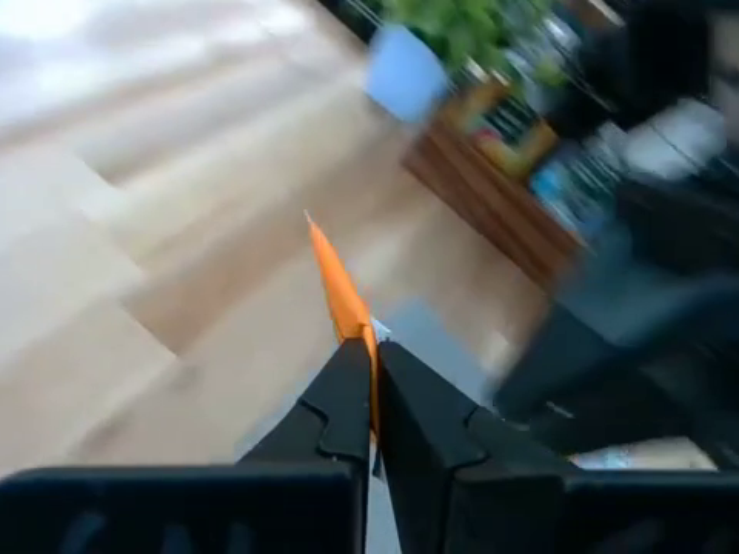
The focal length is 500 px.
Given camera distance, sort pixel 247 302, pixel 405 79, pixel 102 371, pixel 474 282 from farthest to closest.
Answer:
pixel 405 79
pixel 474 282
pixel 247 302
pixel 102 371

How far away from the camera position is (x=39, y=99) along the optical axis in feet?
0.852

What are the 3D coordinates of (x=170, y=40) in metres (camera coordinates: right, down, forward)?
(-0.141, -0.167, 0.343)

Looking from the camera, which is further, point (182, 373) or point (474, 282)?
point (474, 282)

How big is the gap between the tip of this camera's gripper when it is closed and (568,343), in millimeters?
62

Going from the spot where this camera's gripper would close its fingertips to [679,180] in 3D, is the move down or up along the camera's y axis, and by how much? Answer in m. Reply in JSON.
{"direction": "up", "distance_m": 0.046}

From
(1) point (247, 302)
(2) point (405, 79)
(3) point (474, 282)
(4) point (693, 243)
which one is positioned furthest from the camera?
(2) point (405, 79)

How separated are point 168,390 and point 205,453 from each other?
32 millimetres

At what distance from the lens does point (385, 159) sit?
0.398m

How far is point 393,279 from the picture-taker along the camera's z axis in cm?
32.7

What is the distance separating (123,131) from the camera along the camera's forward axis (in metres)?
0.278

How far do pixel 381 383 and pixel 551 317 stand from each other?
3.15 inches

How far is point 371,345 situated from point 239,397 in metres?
0.146

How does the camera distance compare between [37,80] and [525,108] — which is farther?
[525,108]

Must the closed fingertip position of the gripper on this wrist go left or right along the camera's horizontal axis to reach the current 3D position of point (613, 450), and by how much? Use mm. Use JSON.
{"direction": "right", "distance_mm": 70}

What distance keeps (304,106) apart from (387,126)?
79mm

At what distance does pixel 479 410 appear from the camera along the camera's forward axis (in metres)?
0.076

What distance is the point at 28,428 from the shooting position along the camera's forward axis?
178 mm

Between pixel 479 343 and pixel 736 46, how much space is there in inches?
9.45

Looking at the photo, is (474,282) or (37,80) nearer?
(37,80)

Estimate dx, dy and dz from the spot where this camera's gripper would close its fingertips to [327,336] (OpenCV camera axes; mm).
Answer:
(-26, 13, 165)

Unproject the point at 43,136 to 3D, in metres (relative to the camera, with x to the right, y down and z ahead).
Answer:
(-0.171, -0.074, 0.249)

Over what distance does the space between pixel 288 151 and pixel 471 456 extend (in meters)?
0.310

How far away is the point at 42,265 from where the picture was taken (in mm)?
213

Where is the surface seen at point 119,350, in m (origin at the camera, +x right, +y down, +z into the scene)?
(-0.110, 0.032, 0.212)

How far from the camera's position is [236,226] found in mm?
283

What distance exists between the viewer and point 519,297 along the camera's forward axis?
38.8 cm
